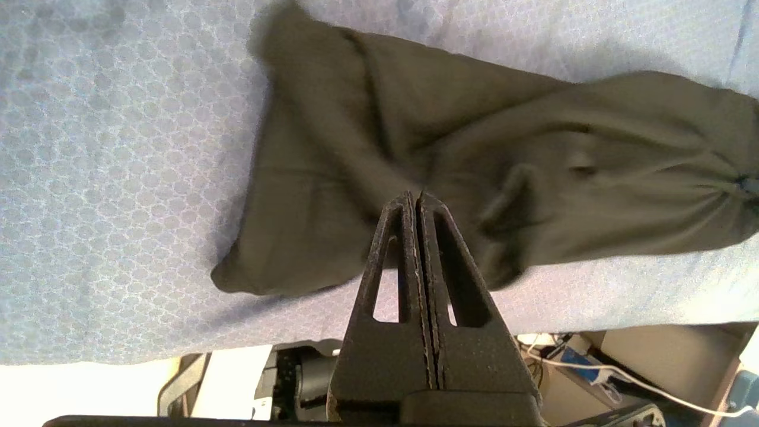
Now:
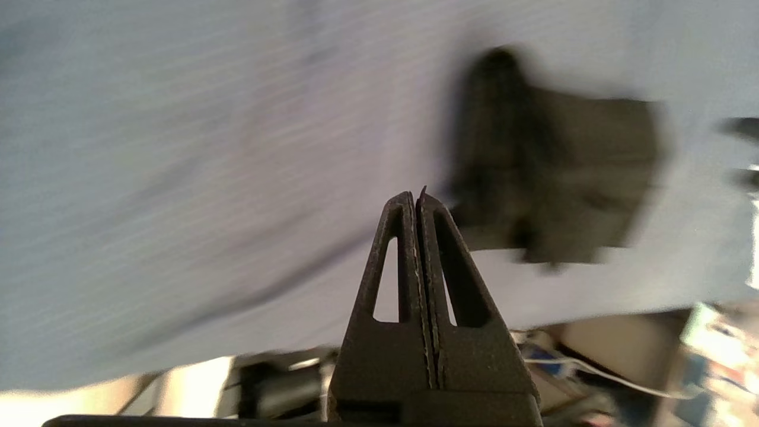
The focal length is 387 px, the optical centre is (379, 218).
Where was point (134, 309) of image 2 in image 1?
[208, 289]
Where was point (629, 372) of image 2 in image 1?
[670, 384]
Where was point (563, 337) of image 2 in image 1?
[601, 344]
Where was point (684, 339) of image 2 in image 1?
[739, 355]
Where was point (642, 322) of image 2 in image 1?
[690, 335]
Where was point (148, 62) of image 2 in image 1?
[243, 29]
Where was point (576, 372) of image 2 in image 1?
[610, 379]
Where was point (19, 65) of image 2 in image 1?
[119, 29]
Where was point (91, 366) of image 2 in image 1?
[162, 345]
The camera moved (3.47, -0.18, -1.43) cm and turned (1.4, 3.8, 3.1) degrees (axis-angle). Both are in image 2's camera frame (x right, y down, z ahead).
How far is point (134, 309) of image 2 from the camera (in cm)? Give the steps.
In image 1: (208, 289)
Lens distortion: small
With the camera's turn undone = (208, 289) rotated by (-1.4, -3.8, -3.1) degrees = (180, 311)
Disparity in x = 180 − 134 = 46 px
Pixels from centre = 180 − 379 = -199 px
Depth = (focal length × move right − pixels from centre × move ahead) ÷ disparity = (387 × 3.47 − (-199) × (-1.43)) ÷ 46 = (1342.89 − 284.57) ÷ 46 = 1058.32 ÷ 46 = 23.0 cm
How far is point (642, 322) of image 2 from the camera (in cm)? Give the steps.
In image 1: (690, 335)
Lens distortion: small
With the camera's turn undone = (690, 335) rotated by (-1.4, -3.8, -3.1) degrees = (658, 324)
Disparity in x = 658 − 642 = 16 px
Pixels from centre = 658 − 379 = 279 px
Depth = (focal length × move right − pixels from centre × move ahead) ÷ disparity = (387 × 3.47 − 279 × (-1.43)) ÷ 16 = (1342.89 − (-398.97)) ÷ 16 = 1741.86 ÷ 16 = 108.9 cm
